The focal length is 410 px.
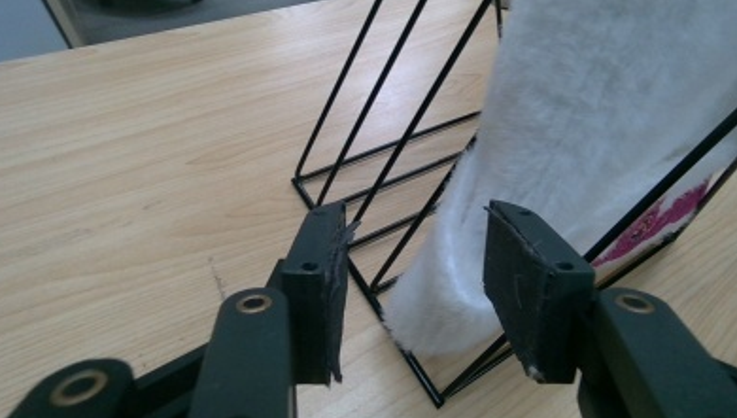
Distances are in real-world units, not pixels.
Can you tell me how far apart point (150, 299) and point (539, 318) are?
8.06 inches

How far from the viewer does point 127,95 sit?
0.318 meters

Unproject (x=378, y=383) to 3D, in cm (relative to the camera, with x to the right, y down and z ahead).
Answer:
(0.5, 8.4, 19.7)

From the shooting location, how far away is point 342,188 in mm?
271

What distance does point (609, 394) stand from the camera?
0.211ft

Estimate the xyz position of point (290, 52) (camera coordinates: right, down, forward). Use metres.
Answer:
(-0.070, -0.141, 0.371)

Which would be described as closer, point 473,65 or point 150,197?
point 150,197

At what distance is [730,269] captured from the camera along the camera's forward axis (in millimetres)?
246

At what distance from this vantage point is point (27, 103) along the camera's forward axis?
1.004 feet

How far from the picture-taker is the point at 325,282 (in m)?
0.075

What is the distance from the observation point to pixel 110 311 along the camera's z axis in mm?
210

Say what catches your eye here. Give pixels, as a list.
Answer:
- cloth (586,106)

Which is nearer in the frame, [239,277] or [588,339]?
[588,339]

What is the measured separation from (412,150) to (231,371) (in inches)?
10.08

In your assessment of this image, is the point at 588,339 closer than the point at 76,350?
Yes

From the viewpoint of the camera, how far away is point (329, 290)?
0.077 meters

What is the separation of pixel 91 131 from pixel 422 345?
0.885 feet

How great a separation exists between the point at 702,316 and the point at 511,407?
5.08 inches
